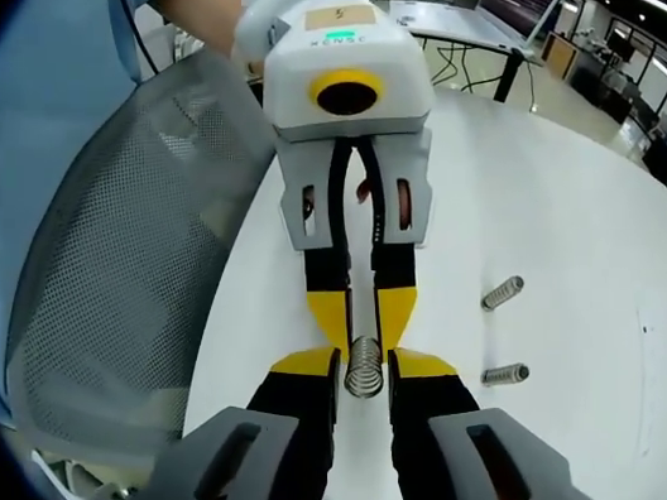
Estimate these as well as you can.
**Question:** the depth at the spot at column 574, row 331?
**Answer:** Approx. 0.200 m

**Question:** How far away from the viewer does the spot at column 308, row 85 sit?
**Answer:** Approx. 0.083 m

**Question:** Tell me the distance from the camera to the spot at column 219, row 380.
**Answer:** Approx. 0.202 m

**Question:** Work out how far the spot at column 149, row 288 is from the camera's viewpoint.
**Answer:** Approx. 0.213 m

